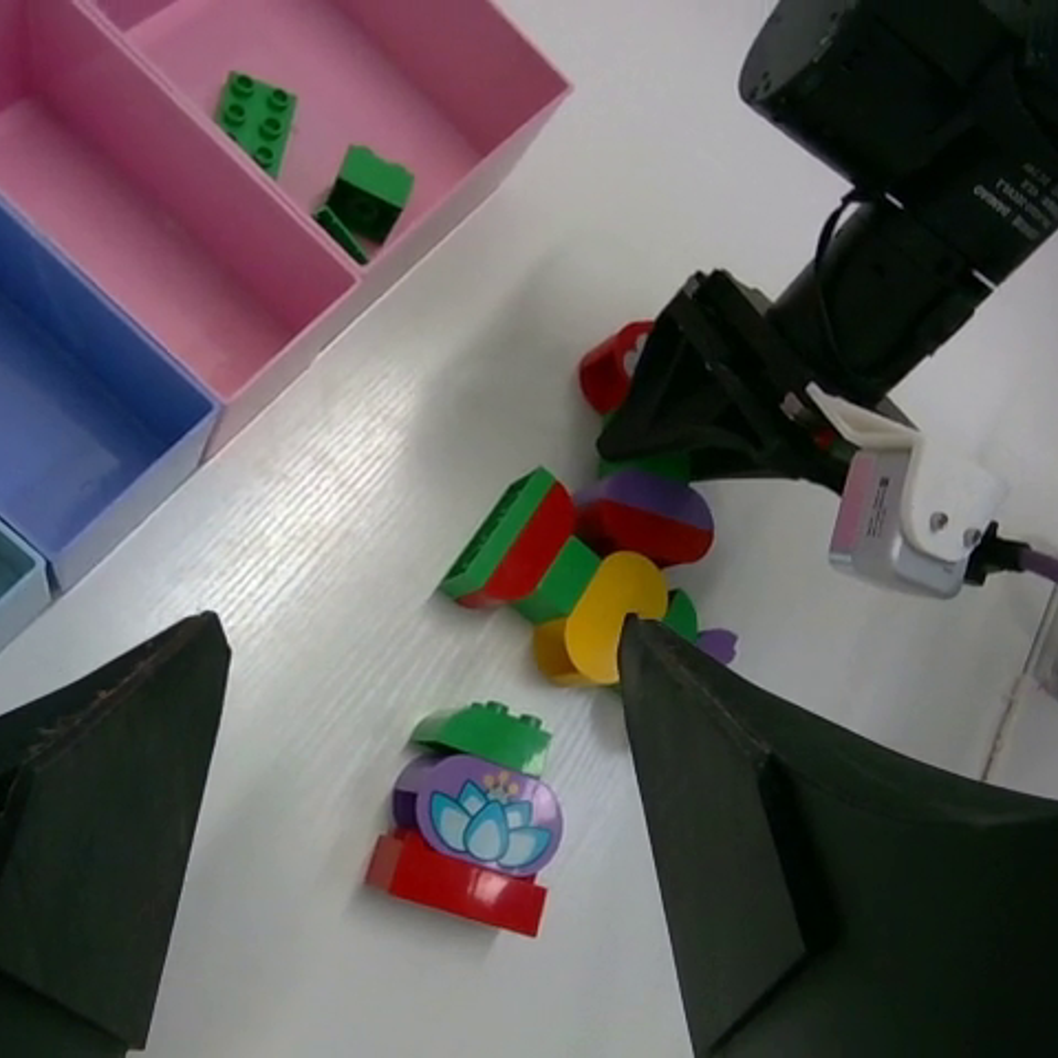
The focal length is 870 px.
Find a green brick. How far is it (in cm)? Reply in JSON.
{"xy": [256, 111], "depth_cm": 38.4}
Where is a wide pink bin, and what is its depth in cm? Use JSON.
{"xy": [76, 100], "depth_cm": 34.6}
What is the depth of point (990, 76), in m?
0.250
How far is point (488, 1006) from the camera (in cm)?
34.7
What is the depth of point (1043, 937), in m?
0.048
